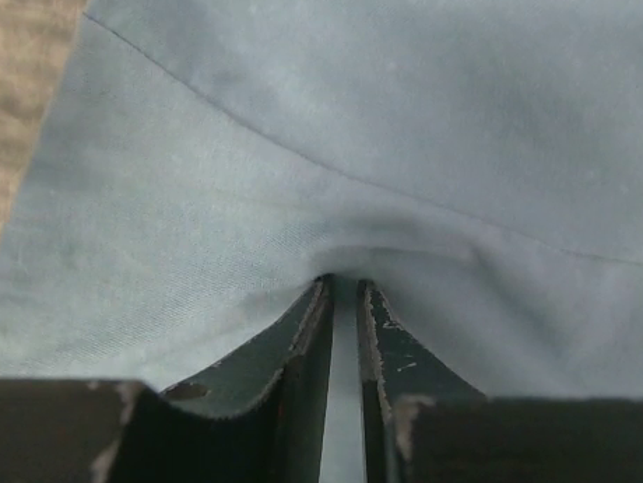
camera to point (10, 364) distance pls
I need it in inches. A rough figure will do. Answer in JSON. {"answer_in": 7}
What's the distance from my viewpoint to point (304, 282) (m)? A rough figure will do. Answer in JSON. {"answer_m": 0.15}
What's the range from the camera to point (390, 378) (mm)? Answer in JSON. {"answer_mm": 82}
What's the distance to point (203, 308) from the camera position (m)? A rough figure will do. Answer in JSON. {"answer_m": 0.16}
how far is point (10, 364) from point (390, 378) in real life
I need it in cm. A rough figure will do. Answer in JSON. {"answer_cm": 13}
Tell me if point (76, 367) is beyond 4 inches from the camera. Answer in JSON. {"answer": true}
